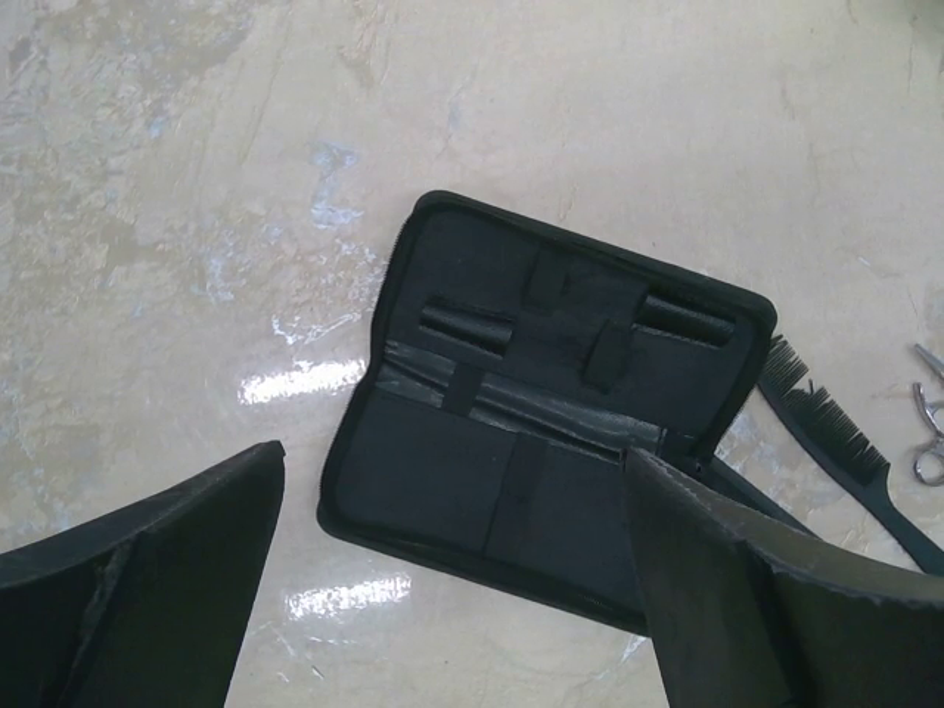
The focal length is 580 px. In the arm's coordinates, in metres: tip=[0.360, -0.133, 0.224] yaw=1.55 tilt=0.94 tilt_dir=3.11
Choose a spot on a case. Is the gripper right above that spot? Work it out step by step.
Case: at (547, 428)
Going straight down, the gripper lands at: (458, 431)
Error right in the picture ≈ 0.054 m
Error up in the picture ≈ 0.002 m
Picture right, in the arm's axes = (cos(yaw), sin(yaw)) = (cos(1.55), sin(1.55)) = (0.021, 1.000)
Picture up, in the arm's axes = (-sin(yaw), cos(yaw)) = (-1.000, 0.021)
Move = error right × picture right + error up × picture up = 0.054 × (0.021, 1.000) + 0.002 × (-1.000, 0.021) = (-0.001, 0.054) m
New position = tip + move = (0.360, -0.133) + (-0.001, 0.054) = (0.359, -0.079) m
Length of the move = √((-0.001)² + 0.054²) = 0.054 m
Lined up (within 0.02 m)? 0.054 ≥ 0.02, so no
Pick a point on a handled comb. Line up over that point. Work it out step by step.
Handled comb: at (826, 435)
Going straight down, the gripper lands at: (458, 431)
Error right in the picture ≈ 0.234 m
Error up in the picture ≈ -0.003 m
Picture right, in the arm's axes = (cos(yaw), sin(yaw)) = (cos(1.55), sin(1.55)) = (0.021, 1.000)
Picture up, in the arm's axes = (-sin(yaw), cos(yaw)) = (-1.000, 0.021)
Move = error right × picture right + error up × picture up = 0.234 × (0.021, 1.000) + (-0.003) × (-1.000, 0.021) = (0.008, 0.234) m
New position = tip + move = (0.360, -0.133) + (0.008, 0.234) = (0.368, 0.101) m
Length of the move = √(0.008² + 0.234²) = 0.234 m
Lined up to begin with (within 0.02 m)? 0.234 ≥ 0.02, so no
